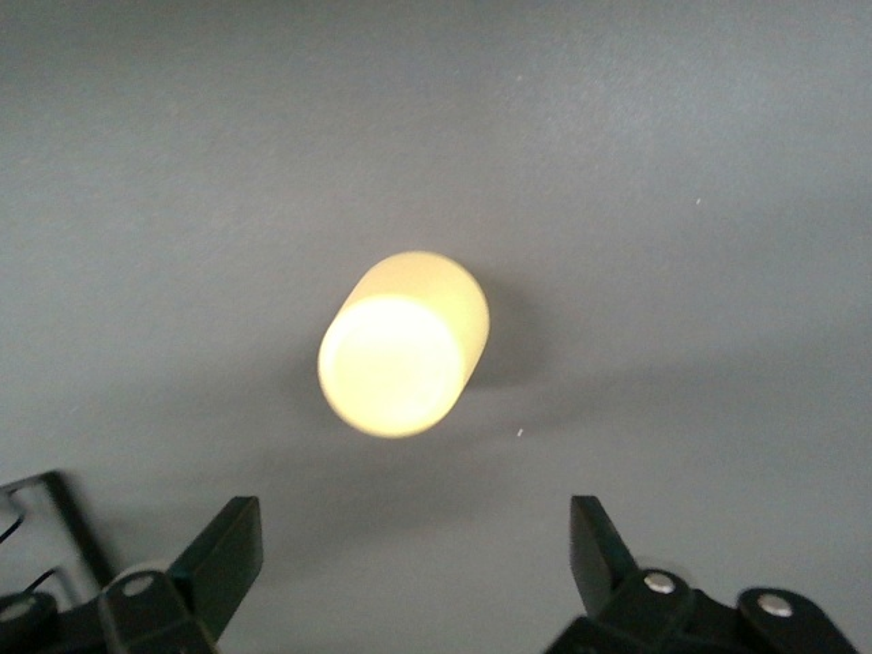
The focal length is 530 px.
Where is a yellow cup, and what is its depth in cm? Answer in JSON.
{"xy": [403, 341], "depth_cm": 19.5}
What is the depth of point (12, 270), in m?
0.286
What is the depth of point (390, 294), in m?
0.203
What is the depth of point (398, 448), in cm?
30.0
